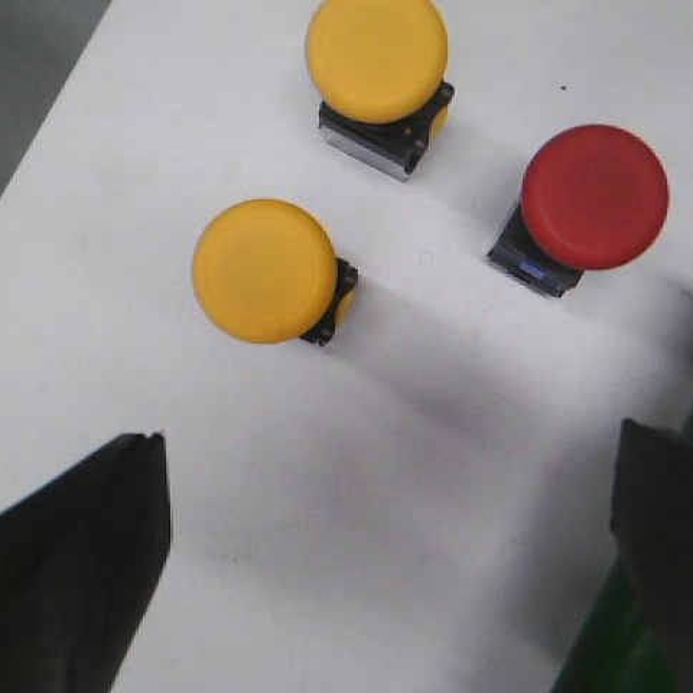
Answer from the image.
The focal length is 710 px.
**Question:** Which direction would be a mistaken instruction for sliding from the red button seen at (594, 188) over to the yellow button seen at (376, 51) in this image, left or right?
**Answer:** right

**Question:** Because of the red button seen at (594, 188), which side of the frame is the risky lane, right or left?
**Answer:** right

